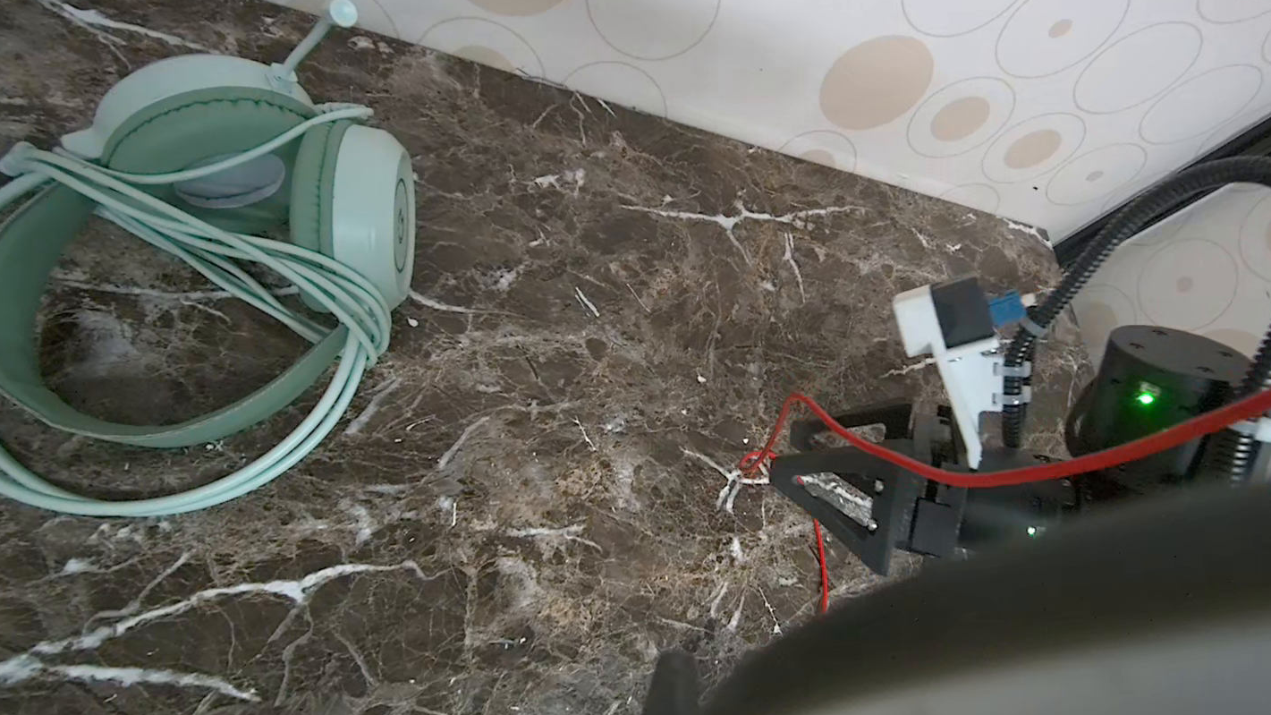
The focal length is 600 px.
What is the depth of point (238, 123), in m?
0.295
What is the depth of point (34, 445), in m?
0.290
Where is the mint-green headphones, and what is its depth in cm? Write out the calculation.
Location: (208, 157)
Edge pixels: (96, 111), (238, 494)
Size in the image = √((238 - 96)² + (494 - 111)²) = 408 px
Real size ≈ 18.3 cm
Distance = focal length · real size / size in the image = 600 · 18.3 / 408 = 26.9 cm
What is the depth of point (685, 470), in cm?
43.8
